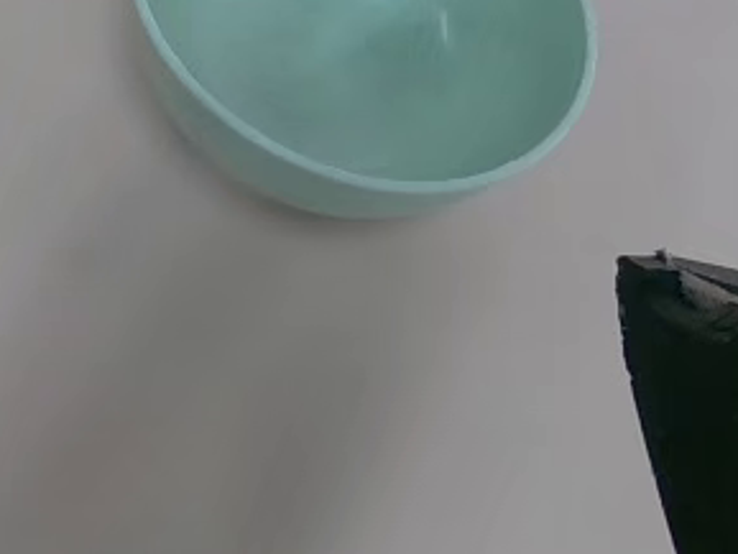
By my estimate, the small round mint-green plastic bowl at [358, 8] is 329 millimeters from the camera.
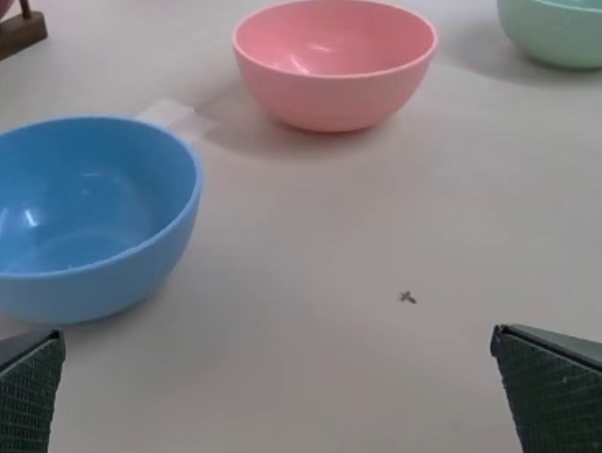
By my estimate, the surface at [182, 171] is 312 millimeters from the camera.
